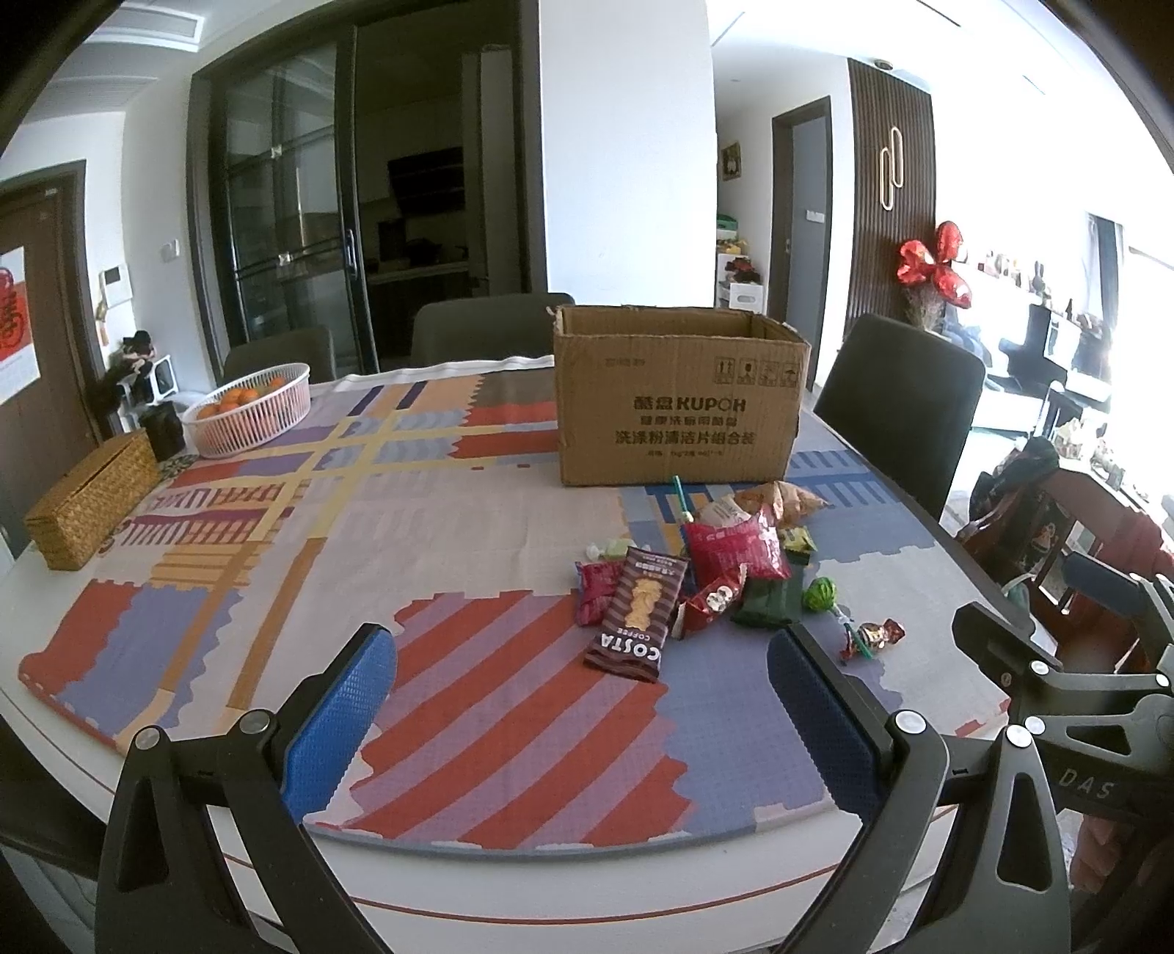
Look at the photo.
If a slot were just wide enough for the brown Costa snack packet @ (637,621) to pass through, could the cardboard box @ (658,392) pass through it too?
No

To describe the brown Costa snack packet @ (637,621) compared to the cardboard box @ (658,392) in real life, which word is inaccurate, bigger or smaller?
Bigger

